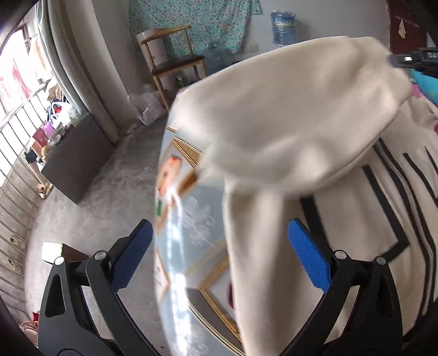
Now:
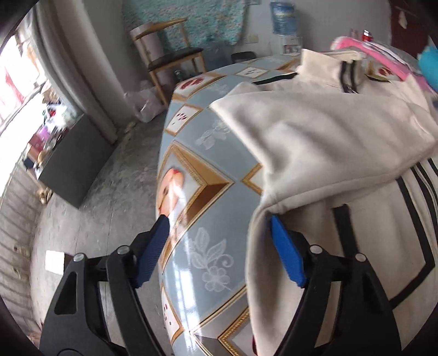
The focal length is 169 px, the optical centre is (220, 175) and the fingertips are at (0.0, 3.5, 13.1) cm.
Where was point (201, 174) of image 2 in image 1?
[194, 160]
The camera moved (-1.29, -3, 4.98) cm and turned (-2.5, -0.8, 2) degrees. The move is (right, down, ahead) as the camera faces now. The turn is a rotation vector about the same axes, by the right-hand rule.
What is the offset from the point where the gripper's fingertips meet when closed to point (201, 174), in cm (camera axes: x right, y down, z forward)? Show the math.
In image 1: (194, 160)
Lens distortion: small
Corrected for the turn = (194, 160) rotated by (2.5, 0.8, -2) degrees = (196, 153)
Shift in y = 153 − 174 = -21 px
Pixels from centre = 153 − 175 = -22 px
Depth = (focal length × move down − pixels from centre × move ahead) / shift = (169 × (-3) − (-22) × 4.98) / (-21) = (-507 − (-109.56)) / (-21) = -397.44 / (-21) = 18.9 cm
Right of the camera = (x − centre x) × depth / focal length = (201 − 220) × 18.9 / 169 = -2.1 cm
Down from the camera = (y − centre y) × depth / focal length = (174 − 175) × 18.9 / 169 = -0.1 cm
From the fingertips = (right, down, depth) − fingertips = (-2.1, -0.1, 18.9) − (0.0, 3.5, 13.1) = (-2.1, -3.6, 5.8) cm
Would closing now pinch that exact spot? no
